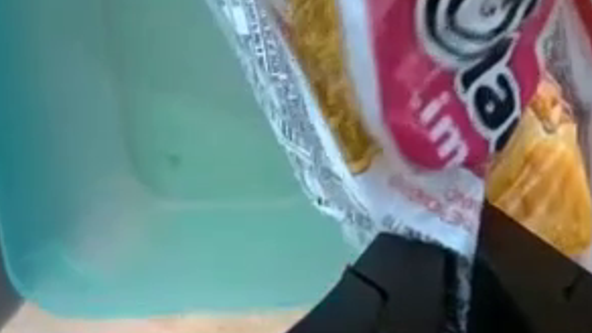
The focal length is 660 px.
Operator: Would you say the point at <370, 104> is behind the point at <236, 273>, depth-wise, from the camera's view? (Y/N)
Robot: N.
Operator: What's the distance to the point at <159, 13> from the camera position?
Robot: Somewhere near 9.4 in.
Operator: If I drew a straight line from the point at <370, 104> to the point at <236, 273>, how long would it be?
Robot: Roughly 7.3 in.
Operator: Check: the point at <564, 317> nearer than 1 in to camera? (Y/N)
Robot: N.
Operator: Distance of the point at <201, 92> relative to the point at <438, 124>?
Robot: Straight line: 6.8 in.
